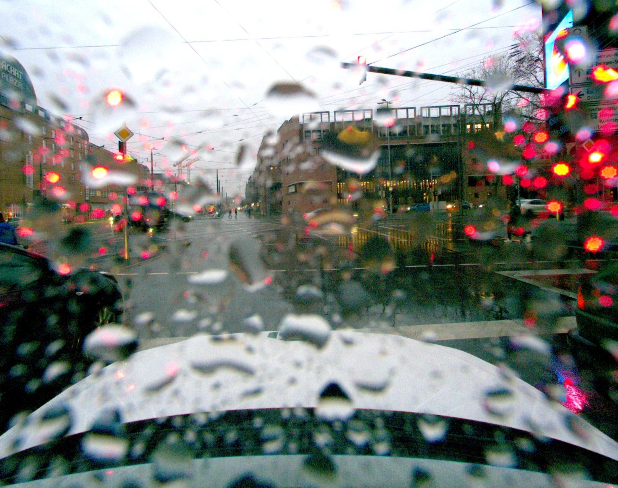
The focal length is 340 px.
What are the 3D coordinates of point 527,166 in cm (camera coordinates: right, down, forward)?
(857, -305, 1348)

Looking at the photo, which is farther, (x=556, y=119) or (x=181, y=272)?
(x=556, y=119)

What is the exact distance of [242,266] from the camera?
8.47 m

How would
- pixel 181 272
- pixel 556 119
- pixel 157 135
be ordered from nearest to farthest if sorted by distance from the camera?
pixel 181 272 < pixel 157 135 < pixel 556 119

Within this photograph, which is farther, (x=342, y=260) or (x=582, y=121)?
(x=582, y=121)

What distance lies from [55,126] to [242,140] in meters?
12.4

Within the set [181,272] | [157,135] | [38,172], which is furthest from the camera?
[38,172]

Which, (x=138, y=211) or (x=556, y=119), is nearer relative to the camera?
(x=556, y=119)

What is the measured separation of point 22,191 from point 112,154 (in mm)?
62595

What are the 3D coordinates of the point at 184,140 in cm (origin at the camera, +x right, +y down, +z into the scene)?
(-412, -334, 1055)

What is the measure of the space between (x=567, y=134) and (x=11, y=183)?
70864mm

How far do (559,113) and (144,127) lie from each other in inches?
585

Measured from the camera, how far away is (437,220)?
27058 millimetres

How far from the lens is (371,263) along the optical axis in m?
8.94

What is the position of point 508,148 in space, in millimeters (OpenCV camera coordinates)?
(7983, -3813, 13616)

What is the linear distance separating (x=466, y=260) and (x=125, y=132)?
1064 cm

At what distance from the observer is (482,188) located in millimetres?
65218

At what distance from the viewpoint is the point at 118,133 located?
984 centimetres

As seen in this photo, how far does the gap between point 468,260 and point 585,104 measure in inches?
327

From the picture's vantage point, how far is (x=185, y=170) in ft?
36.0

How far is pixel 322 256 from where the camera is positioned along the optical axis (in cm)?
1024

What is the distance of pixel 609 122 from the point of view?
12038mm

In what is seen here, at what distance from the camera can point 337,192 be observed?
66.0m
